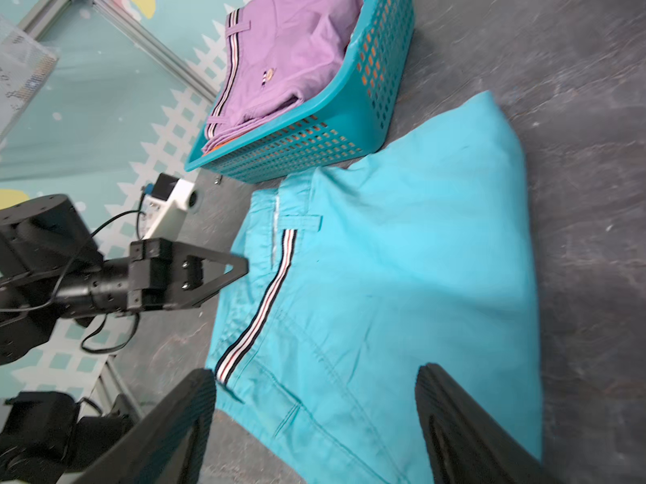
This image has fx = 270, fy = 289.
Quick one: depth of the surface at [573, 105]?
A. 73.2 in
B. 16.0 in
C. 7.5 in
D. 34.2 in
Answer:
C. 7.5 in
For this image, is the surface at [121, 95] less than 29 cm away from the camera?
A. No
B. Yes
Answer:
A. No
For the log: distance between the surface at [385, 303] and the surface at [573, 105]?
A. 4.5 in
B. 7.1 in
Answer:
B. 7.1 in
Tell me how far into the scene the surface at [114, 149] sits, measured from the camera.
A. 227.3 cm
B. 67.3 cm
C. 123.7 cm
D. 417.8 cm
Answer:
B. 67.3 cm
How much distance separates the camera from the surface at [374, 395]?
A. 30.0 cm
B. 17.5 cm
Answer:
B. 17.5 cm
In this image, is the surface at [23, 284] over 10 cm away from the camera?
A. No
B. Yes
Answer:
B. Yes
